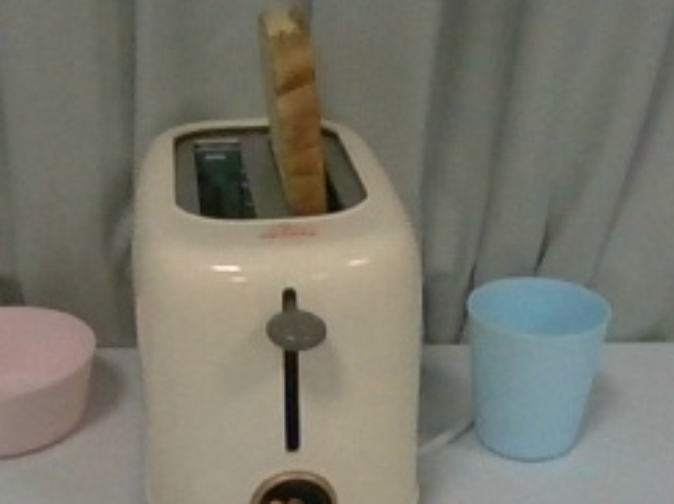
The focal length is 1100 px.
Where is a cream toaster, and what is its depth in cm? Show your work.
Location: (280, 319)
Endpoints: (138, 336), (420, 336)
Size in pixels = 420 - 138 = 282 px
Real size ~ 12.7 cm
Depth = focal length * real size / size in pixels = 1100 * 12.7 / 282 = 49.5 cm
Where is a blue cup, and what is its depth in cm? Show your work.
Location: (549, 387)
Endpoints: (538, 278), (538, 458)
Size in pixels = 458 - 278 = 180 px
Real size ~ 10.5 cm
Depth = focal length * real size / size in pixels = 1100 * 10.5 / 180 = 64.2 cm
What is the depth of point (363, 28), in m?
0.591
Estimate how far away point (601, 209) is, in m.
0.663
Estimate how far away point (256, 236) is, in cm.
47.0
